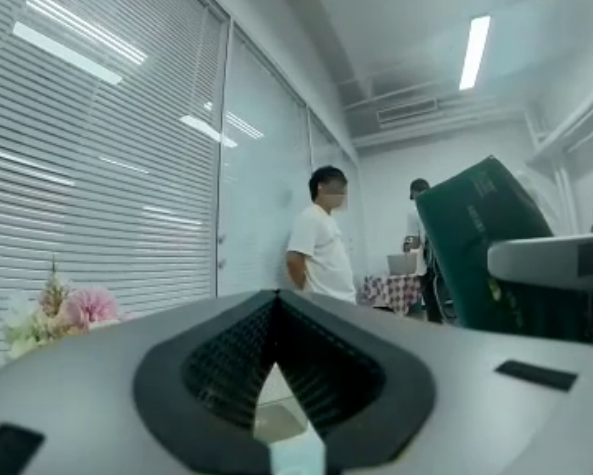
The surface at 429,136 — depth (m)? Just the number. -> 3.76
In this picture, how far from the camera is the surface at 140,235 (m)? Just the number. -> 0.67
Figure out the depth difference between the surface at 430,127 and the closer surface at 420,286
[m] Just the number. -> 0.64
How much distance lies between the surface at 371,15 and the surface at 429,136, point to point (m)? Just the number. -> 2.46
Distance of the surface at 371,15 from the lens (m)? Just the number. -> 1.89
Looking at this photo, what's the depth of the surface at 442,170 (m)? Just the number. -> 3.69
